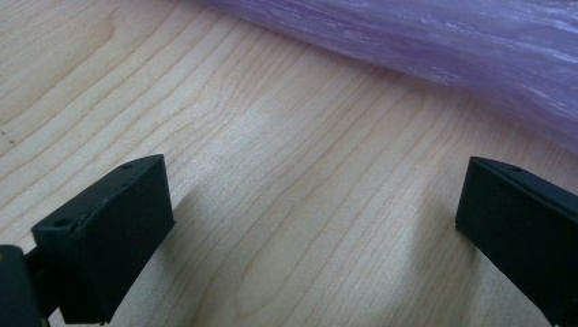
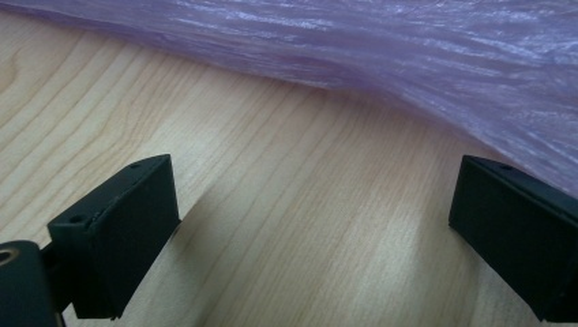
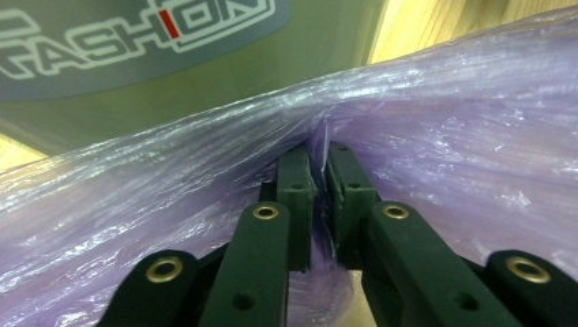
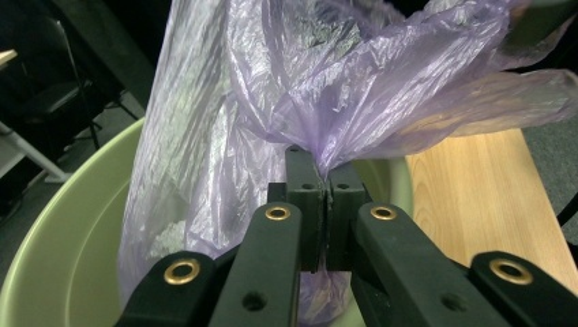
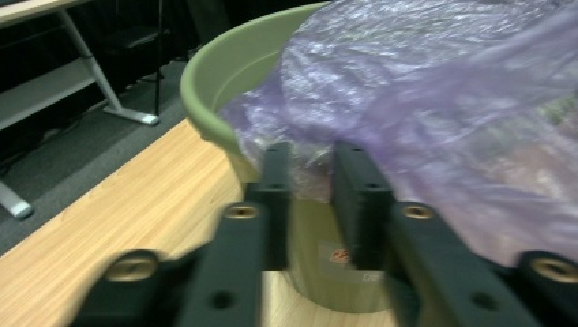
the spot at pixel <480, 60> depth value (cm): 12.2
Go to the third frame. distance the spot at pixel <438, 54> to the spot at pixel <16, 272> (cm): 17.0
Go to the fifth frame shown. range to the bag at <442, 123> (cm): 11.0
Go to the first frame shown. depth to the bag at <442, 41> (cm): 10.9
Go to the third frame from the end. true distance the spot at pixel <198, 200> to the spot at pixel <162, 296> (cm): 5.8
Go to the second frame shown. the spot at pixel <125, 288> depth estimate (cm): 6.6
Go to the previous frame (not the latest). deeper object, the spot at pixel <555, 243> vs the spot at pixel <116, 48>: spot at pixel <116, 48>
